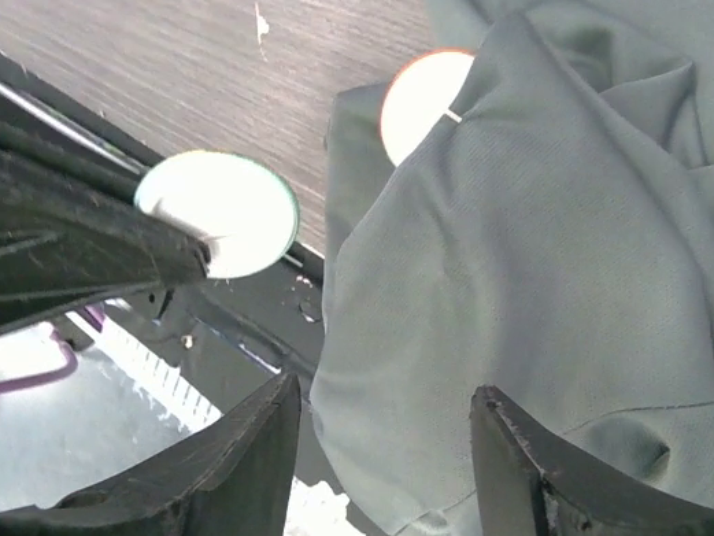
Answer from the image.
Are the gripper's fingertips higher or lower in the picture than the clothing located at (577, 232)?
lower
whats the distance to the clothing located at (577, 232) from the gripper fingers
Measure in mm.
82
